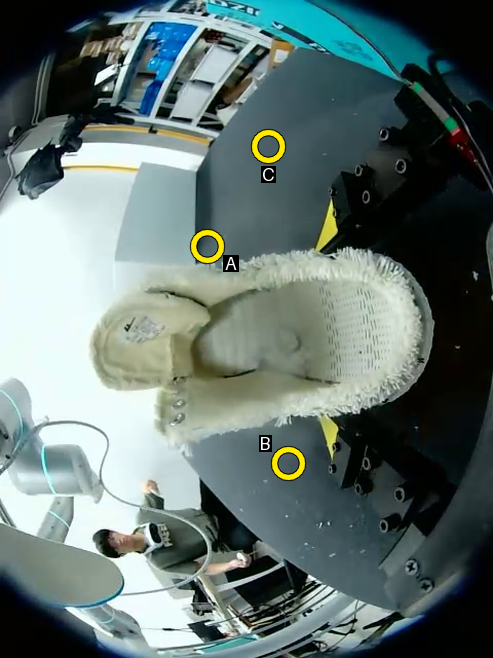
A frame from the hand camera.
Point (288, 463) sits 151 millimeters from the camera.
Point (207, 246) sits 313 millimeters from the camera.
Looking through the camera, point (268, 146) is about 180 millimeters away.
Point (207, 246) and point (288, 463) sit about 299 millimeters from each other.
